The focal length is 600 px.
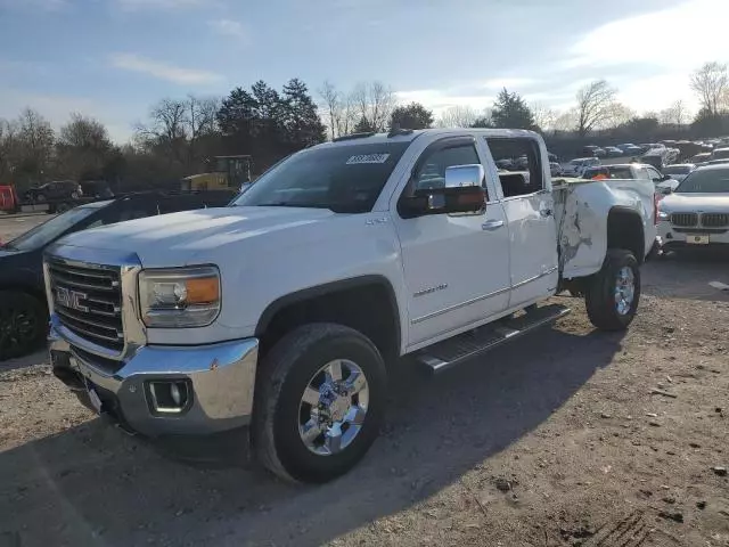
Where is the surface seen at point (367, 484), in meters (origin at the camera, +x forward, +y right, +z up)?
(3.48, 0.02, -1.23)

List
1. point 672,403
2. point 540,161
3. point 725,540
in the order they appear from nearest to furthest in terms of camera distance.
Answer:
point 725,540 < point 672,403 < point 540,161

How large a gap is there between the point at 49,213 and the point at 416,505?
39.3 m

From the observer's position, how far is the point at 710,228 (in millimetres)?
9820

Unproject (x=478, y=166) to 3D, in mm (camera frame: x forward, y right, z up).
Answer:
(3803, 727, 676)

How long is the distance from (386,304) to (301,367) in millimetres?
815

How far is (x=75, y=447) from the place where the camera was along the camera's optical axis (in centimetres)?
416

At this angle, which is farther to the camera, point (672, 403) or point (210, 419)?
point (672, 403)

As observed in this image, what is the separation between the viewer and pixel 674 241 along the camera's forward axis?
10234 millimetres

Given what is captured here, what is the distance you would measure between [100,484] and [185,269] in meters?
1.63

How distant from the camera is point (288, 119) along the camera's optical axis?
244 feet

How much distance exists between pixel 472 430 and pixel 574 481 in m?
0.89

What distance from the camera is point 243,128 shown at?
73312 mm

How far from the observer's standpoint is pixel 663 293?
8.14 metres

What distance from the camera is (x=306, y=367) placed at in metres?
3.22

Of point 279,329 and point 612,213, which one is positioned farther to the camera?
point 612,213

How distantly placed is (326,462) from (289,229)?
1.34 m

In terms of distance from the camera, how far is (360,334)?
3539mm

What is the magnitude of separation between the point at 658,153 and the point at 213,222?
4668 cm

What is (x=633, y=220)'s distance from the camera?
6633mm

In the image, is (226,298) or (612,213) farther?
(612,213)

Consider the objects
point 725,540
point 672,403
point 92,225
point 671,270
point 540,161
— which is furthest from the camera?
point 671,270

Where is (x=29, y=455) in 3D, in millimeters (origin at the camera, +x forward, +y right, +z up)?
(4070, -2281, -1235)
